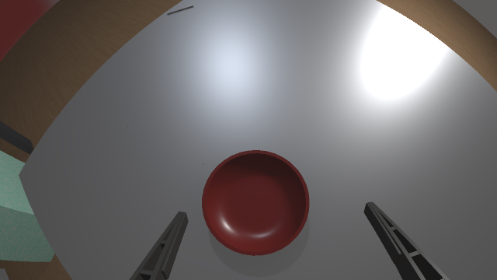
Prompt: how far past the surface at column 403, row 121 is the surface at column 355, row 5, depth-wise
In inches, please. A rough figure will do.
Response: 4 in

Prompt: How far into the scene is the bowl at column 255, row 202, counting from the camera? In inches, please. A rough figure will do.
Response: 7 in

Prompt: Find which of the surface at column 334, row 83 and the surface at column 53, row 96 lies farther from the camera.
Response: the surface at column 53, row 96

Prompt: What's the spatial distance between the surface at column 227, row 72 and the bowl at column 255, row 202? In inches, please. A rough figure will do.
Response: 6 in

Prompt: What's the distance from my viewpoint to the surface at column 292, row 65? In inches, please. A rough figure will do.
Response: 10 in

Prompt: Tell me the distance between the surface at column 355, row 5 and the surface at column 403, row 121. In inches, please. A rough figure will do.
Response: 10 in

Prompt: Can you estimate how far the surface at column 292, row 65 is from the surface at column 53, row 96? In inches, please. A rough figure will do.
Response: 80 in

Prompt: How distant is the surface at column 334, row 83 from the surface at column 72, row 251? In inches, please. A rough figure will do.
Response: 14 in

